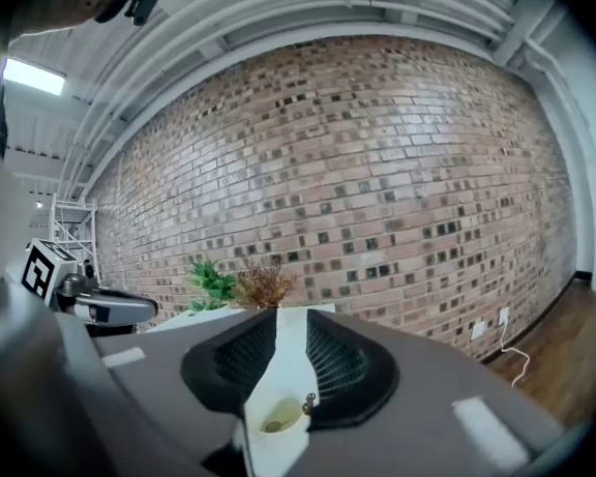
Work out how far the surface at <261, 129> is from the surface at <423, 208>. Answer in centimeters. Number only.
84.2
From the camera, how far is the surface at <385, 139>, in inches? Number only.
22.6
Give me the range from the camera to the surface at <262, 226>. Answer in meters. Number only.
0.689
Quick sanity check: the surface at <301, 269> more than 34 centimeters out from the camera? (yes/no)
Yes
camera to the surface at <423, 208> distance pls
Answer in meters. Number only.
0.559
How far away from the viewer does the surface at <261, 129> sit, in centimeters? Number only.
67.4
